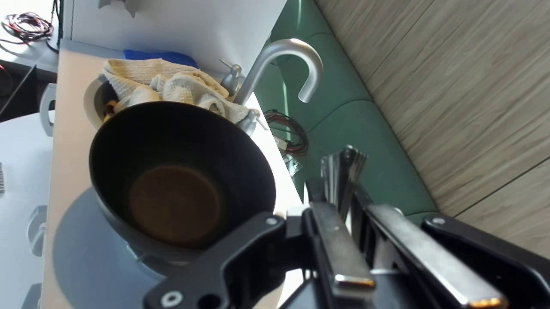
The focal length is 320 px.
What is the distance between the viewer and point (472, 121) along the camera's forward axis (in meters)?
1.349

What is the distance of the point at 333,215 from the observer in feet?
0.391

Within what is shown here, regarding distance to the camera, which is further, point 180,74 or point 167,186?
point 180,74

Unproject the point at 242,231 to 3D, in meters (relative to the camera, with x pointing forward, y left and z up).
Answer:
(0.108, 0.012, -0.026)

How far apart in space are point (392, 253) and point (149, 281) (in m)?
0.249

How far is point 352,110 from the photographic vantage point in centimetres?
174.6

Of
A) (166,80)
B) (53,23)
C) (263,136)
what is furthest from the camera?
(53,23)

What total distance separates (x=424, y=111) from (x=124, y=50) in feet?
4.784

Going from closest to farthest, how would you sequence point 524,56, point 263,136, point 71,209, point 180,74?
point 71,209
point 180,74
point 263,136
point 524,56

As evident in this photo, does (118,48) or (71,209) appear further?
(118,48)

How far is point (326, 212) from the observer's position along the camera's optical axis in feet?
0.398

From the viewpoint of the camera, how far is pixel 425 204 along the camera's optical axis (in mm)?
1390

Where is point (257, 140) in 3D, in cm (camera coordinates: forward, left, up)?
(47.4, 2.8, 2.4)

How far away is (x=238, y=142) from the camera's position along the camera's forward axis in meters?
0.351

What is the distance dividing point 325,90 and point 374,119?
0.379 m

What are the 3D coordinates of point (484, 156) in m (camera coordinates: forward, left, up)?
(1.282, -0.848, 0.001)

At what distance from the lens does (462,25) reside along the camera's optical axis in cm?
144.6

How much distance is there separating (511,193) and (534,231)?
0.491 feet

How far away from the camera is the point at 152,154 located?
0.331 metres

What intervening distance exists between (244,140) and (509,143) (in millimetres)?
1267

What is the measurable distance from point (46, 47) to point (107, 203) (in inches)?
84.80

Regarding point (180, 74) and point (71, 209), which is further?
point (180, 74)

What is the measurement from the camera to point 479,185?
1.286m
